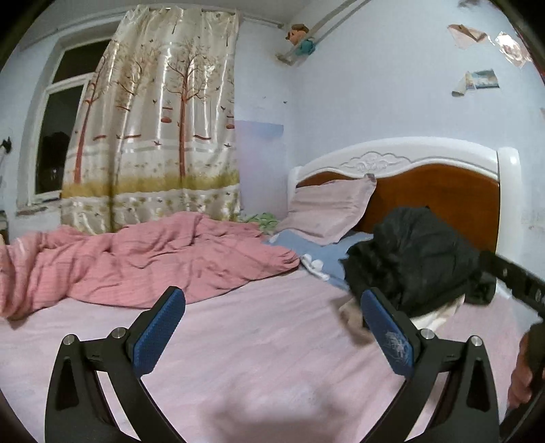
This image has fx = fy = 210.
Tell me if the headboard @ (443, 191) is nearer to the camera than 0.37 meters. no
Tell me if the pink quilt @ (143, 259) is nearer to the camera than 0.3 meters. no
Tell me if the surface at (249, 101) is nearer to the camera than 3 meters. yes
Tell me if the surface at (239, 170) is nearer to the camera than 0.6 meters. no
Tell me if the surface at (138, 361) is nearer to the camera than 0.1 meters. yes
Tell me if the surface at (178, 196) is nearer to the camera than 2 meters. yes
